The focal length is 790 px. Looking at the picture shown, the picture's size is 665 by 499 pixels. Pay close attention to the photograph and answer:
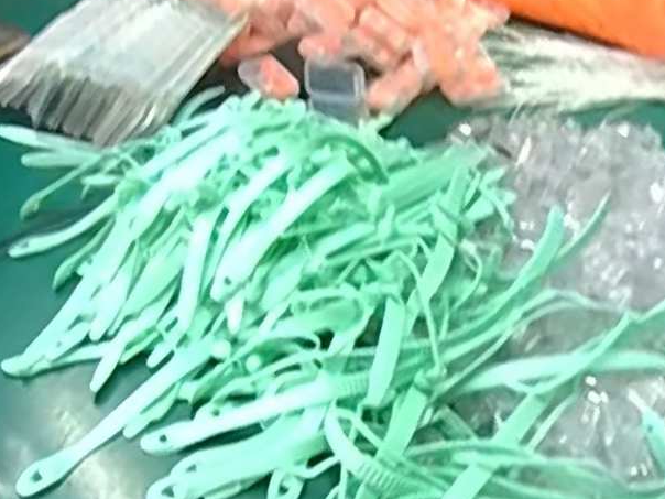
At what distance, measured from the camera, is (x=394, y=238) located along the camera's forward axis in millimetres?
505

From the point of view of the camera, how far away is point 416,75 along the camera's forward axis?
0.758 m

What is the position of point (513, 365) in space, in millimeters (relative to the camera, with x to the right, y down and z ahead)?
(106, 70, 488)

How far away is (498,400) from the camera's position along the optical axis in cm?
48.5

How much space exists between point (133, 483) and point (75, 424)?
0.181 feet

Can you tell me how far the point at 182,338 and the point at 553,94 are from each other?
1.477 ft

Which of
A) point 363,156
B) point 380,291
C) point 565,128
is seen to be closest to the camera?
point 380,291

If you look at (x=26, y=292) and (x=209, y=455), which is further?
(x=26, y=292)

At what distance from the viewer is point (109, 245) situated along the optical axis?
21.52 inches

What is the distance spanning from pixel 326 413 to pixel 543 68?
487 millimetres

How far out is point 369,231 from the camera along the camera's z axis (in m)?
0.519

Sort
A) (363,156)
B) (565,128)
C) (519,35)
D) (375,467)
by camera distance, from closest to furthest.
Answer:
(375,467)
(363,156)
(565,128)
(519,35)

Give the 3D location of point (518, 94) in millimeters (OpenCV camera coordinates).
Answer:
(164, -138, 771)

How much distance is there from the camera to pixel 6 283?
530mm

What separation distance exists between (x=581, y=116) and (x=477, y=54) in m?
0.116

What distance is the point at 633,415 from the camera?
1.494 feet

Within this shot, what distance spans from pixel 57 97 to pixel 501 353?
0.391m

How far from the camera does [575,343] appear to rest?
502 mm

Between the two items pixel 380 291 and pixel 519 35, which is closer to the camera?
pixel 380 291

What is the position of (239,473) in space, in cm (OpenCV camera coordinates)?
(-5.2, 12.6, 43.2)

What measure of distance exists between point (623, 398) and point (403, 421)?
122 mm

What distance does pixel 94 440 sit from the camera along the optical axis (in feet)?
1.461

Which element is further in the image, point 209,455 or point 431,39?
point 431,39
